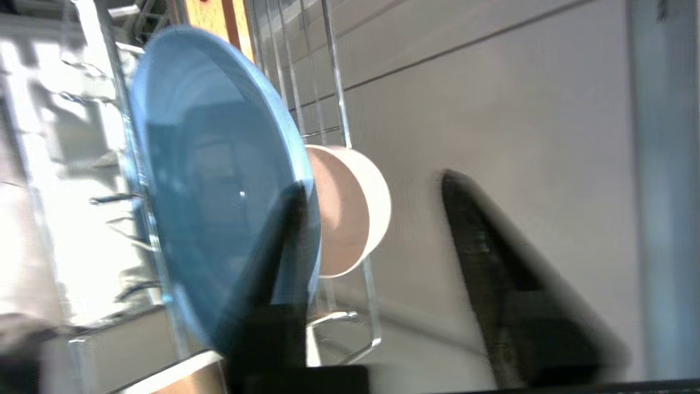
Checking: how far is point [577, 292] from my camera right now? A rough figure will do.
29cm
